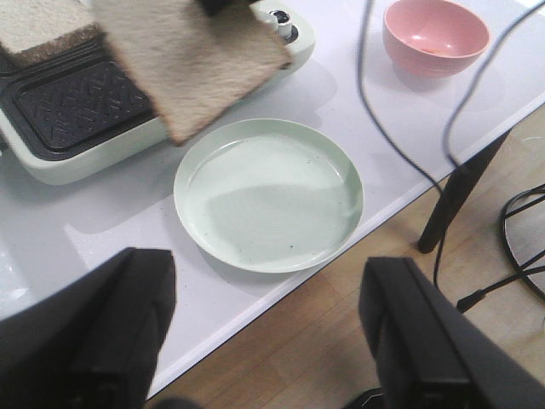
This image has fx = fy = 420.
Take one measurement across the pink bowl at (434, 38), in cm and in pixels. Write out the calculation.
Actual size ≈ 13.2 cm
Edge pixels: (383, 38), (489, 38)
Apparent size = 489 − 383 = 106 px
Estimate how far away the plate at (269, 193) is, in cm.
40.7
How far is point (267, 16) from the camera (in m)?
0.44
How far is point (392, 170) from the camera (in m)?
0.46
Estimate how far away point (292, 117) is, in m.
0.50
